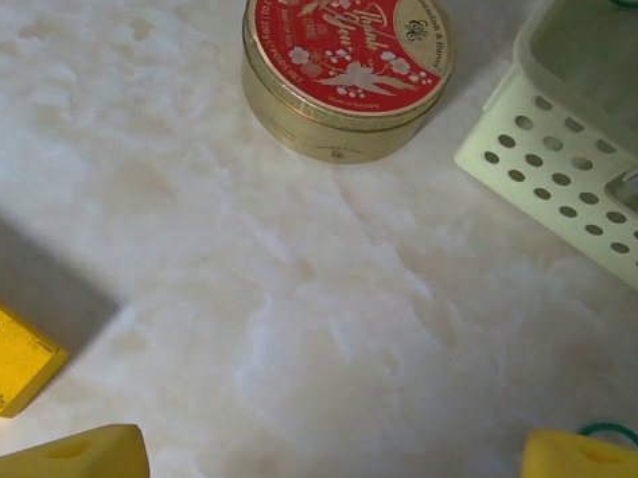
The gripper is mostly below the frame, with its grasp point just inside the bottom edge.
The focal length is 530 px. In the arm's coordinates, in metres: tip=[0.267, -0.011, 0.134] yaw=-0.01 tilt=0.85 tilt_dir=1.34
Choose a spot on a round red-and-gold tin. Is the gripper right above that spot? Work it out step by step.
Round red-and-gold tin: at (349, 55)
Going straight down, the gripper lands at: (257, 459)
Gap right in the picture ≈ 0.027 m
Gap up in the picture ≈ 0.166 m
Picture right, in the arm's axes = (cos(yaw), sin(yaw)) = (cos(-0.01), sin(-0.01)) = (1.000, -0.010)
Picture up, in the arm's axes = (-sin(yaw), cos(yaw)) = (0.010, 1.000)
Move = gap right × picture right + gap up × picture up = 0.027 × (1.000, -0.010) + 0.166 × (0.010, 1.000) = (0.029, 0.166) m
New position = tip + move = (0.267, -0.011) + (0.029, 0.166) = (0.296, 0.155) m
Distance to move = √(0.029² + 0.166²) = 0.169 m
Lined up (within 0.02 m)? 0.169 ≥ 0.02, so no
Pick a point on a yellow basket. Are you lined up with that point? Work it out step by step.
Yellow basket: at (622, 129)
Going straight down, the gripper lands at: (257, 459)
Gap right in the picture ≈ 0.113 m
Gap up in the picture ≈ 0.109 m
Picture right, in the arm's axes = (cos(yaw), sin(yaw)) = (cos(-0.01), sin(-0.01)) = (1.000, -0.010)
Picture up, in the arm's axes = (-sin(yaw), cos(yaw)) = (0.010, 1.000)
Move = gap right × picture right + gap up × picture up = 0.113 × (1.000, -0.010) + 0.109 × (0.010, 1.000) = (0.114, 0.108) m
New position = tip + move = (0.267, -0.011) + (0.114, 0.108) = (0.381, 0.097) m
Distance to move = √(0.114² + 0.108²) = 0.157 m
Lined up (within 0.02 m)? 0.157 ≥ 0.02, so no
